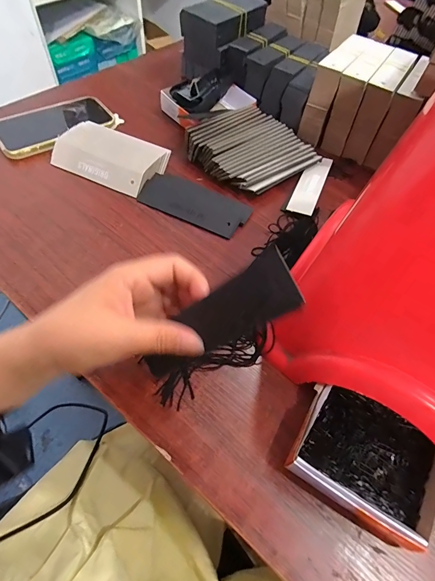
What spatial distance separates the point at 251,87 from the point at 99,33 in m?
1.122

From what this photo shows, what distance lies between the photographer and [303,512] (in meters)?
0.248

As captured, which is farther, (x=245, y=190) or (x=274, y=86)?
(x=274, y=86)

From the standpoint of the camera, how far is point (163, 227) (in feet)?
1.304

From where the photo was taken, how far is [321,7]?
0.605 m

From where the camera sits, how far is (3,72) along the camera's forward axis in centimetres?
151.4

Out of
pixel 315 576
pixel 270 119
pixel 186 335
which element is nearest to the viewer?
pixel 186 335

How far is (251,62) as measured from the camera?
496 millimetres

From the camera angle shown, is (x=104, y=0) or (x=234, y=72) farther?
(x=104, y=0)

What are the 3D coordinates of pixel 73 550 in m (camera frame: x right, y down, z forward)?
(-0.143, 0.258, 0.336)

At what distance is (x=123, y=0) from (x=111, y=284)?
1.562m

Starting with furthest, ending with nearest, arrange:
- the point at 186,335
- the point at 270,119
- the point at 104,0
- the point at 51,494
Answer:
the point at 104,0, the point at 270,119, the point at 51,494, the point at 186,335

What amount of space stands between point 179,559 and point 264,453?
0.773ft

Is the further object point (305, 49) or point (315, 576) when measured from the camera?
point (305, 49)

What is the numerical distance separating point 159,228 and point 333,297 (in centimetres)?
22.5

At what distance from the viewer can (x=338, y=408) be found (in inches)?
10.95

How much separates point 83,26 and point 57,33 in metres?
0.098

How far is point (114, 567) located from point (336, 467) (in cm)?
23.9

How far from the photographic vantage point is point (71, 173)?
0.431 m

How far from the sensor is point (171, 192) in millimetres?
427

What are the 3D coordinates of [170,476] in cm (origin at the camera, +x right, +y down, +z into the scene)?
(-6.1, 23.8, 43.4)

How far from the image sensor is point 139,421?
0.275m

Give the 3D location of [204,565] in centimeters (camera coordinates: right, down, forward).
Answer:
(-1.4, 30.5, 37.6)
